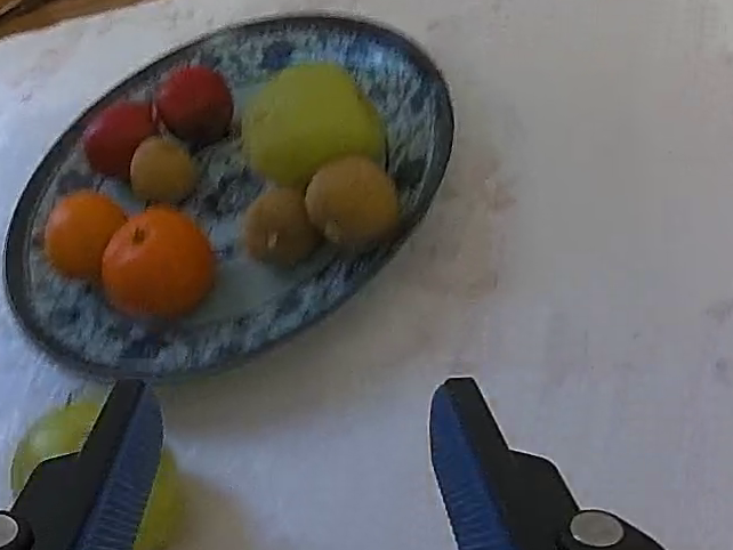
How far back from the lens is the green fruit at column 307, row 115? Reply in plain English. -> In this image, the depth of the green fruit at column 307, row 115 is roughly 21.1 centimeters.
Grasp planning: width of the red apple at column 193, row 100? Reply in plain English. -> The width across the red apple at column 193, row 100 works out to 3.0 centimeters.
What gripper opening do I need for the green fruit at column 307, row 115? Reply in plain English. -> Width-wise, the green fruit at column 307, row 115 comes in at 4.1 centimeters.
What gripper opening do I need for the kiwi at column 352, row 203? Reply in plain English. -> The width of the kiwi at column 352, row 203 is 2.6 centimeters.
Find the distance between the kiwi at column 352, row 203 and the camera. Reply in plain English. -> Judging by eye, the kiwi at column 352, row 203 is 19.9 centimeters from the camera.
